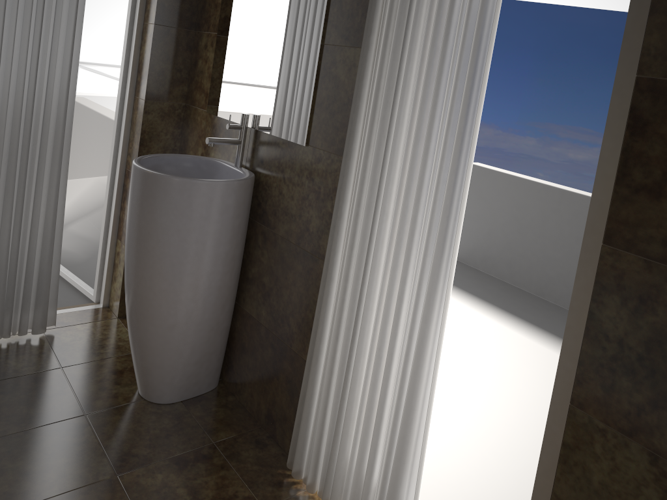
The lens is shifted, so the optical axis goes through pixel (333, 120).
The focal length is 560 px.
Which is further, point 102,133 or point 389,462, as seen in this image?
point 102,133

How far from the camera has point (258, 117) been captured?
2.22 meters

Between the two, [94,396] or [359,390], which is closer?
[359,390]

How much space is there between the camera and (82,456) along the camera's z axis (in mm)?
1804

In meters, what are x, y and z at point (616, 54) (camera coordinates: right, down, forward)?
(7.22, -1.69, 14.37)

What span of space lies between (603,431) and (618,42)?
15031 mm

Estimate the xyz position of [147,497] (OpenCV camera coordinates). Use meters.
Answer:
(-0.56, 1.13, 1.68)

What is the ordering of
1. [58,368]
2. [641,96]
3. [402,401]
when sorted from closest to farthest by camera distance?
[641,96] < [402,401] < [58,368]

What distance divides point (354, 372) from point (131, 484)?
0.78m

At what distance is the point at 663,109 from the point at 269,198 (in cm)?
140

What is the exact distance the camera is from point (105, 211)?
281cm

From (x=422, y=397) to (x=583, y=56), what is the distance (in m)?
14.7

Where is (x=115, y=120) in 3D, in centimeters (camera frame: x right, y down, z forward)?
(-107, 0, 277)

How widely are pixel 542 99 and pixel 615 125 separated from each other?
1453 centimetres

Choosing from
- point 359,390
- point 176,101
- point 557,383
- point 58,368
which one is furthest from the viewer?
point 176,101

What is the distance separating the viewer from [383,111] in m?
1.64

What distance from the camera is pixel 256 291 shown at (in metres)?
2.17

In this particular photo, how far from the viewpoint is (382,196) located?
5.40 feet

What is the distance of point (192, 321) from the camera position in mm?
2033

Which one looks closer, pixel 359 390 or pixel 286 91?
pixel 359 390

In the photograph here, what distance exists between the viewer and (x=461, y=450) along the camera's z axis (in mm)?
2172

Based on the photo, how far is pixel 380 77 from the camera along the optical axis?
1.66 meters

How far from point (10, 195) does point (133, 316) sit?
752 millimetres
